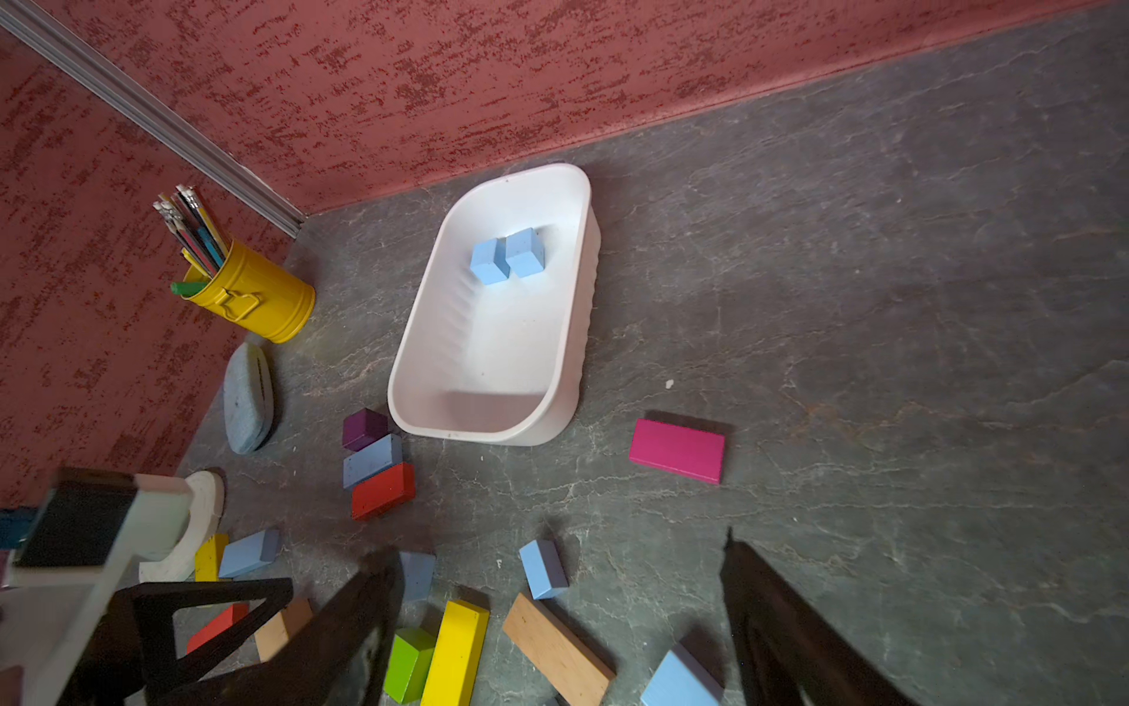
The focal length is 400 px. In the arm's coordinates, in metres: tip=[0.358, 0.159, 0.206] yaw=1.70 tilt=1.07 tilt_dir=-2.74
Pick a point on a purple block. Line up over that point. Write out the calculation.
Purple block: pixel (366, 425)
Spot straight below the gripper: (695, 591)
Gap right in the picture ≈ -0.283 m
Gap up in the picture ≈ 0.129 m
Picture right, in the arm's axes = (cos(yaw), sin(yaw)) = (cos(1.70), sin(1.70)) = (-0.129, 0.992)
Picture up, in the arm's axes = (-sin(yaw), cos(yaw)) = (-0.992, -0.129)
Move = gap right × picture right + gap up × picture up = -0.283 × (-0.129, 0.992) + 0.129 × (-0.992, -0.129) = (-0.091, -0.297) m
Goal = tip + move = (0.358, 0.159) + (-0.091, -0.297) = (0.267, -0.138) m
Length of the move = √((-0.091)² + (-0.297)²) = 0.311 m
Lined up before the move (within 0.02 m)? 0.311 ≥ 0.02, so no
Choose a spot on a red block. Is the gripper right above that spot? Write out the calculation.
Red block: pixel (390, 489)
Spot straight below the gripper: (695, 591)
Gap right in the picture ≈ -0.251 m
Gap up in the picture ≈ 0.073 m
Picture right, in the arm's axes = (cos(yaw), sin(yaw)) = (cos(1.70), sin(1.70)) = (-0.129, 0.992)
Picture up, in the arm's axes = (-sin(yaw), cos(yaw)) = (-0.992, -0.129)
Move = gap right × picture right + gap up × picture up = -0.251 × (-0.129, 0.992) + 0.073 × (-0.992, -0.129) = (-0.040, -0.258) m
Goal = tip + move = (0.358, 0.159) + (-0.040, -0.258) = (0.318, -0.099) m
Length of the move = √((-0.040)² + (-0.258)²) = 0.261 m
Lined up (within 0.02 m)? 0.261 ≥ 0.02, so no
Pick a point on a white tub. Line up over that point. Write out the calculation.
White tub: pixel (484, 383)
Spot straight below the gripper: (695, 591)
Gap right in the picture ≈ -0.167 m
Gap up in the picture ≈ 0.159 m
Picture right, in the arm's axes = (cos(yaw), sin(yaw)) = (cos(1.70), sin(1.70)) = (-0.129, 0.992)
Picture up, in the arm's axes = (-sin(yaw), cos(yaw)) = (-0.992, -0.129)
Move = gap right × picture right + gap up × picture up = -0.167 × (-0.129, 0.992) + 0.159 × (-0.992, -0.129) = (-0.136, -0.186) m
Goal = tip + move = (0.358, 0.159) + (-0.136, -0.186) = (0.222, -0.027) m
Length of the move = √((-0.136)² + (-0.186)²) = 0.230 m
Lined up before the move (within 0.02 m)? 0.230 ≥ 0.02, so no
